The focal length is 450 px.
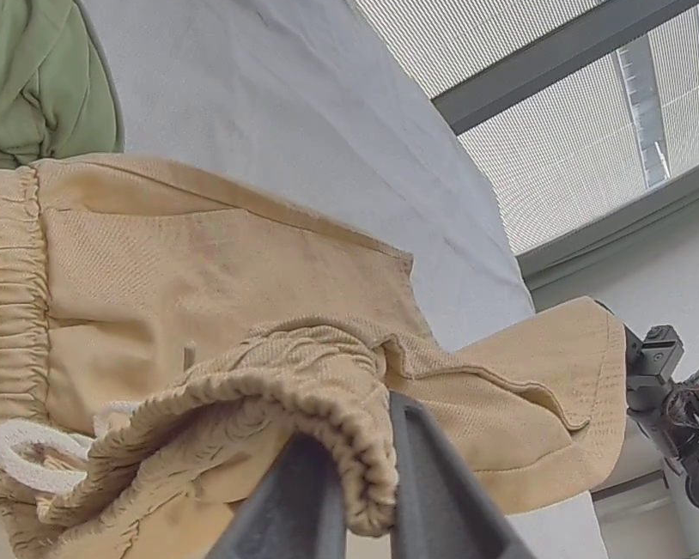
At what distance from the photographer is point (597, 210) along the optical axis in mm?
1913

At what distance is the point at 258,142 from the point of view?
38.0 cm

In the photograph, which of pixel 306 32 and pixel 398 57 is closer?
pixel 306 32

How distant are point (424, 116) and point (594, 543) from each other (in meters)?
1.14

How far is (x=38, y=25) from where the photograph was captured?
167 mm

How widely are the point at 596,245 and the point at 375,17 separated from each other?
1482mm

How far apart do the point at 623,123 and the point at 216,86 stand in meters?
1.71

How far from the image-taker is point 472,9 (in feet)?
3.87

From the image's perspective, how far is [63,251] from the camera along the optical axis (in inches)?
6.78

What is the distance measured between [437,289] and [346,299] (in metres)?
0.27

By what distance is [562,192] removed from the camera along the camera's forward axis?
179.3 cm

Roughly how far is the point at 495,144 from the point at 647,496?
79.01 inches

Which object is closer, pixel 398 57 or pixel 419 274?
pixel 419 274

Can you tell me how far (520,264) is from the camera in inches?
81.93

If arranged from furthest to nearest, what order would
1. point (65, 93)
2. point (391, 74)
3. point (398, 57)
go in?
point (398, 57) > point (391, 74) > point (65, 93)

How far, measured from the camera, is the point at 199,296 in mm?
249

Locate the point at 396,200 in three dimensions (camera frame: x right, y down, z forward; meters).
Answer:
(0.068, -0.113, 0.636)

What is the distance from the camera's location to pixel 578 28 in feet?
4.01

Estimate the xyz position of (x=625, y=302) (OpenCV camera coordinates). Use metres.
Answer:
(1.269, 0.158, 1.888)

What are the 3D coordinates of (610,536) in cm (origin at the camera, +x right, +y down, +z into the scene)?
(136.6, 145.9, 211.1)

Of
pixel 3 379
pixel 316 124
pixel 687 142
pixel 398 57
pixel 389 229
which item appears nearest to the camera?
pixel 3 379

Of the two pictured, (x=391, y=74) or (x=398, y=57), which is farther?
(x=398, y=57)

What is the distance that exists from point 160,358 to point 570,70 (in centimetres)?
152.4
